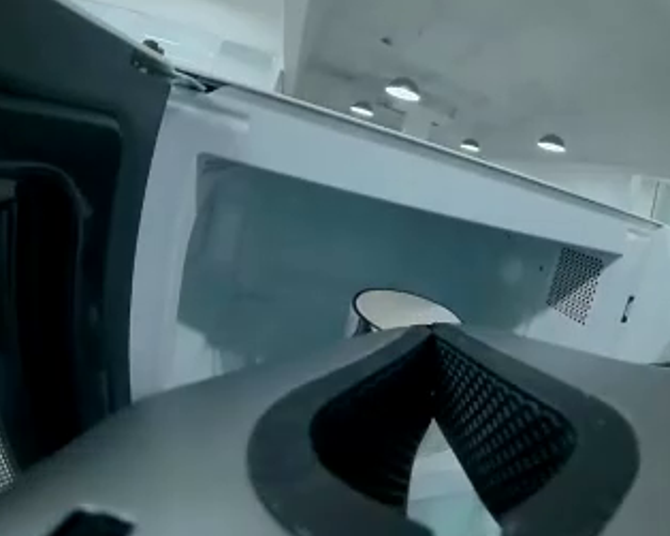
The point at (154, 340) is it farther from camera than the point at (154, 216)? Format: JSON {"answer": true}
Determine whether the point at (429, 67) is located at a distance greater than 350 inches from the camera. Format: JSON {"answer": false}
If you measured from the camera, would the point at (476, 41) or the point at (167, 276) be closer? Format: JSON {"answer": "point at (167, 276)"}
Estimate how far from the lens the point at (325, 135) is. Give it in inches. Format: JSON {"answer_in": 5.3}
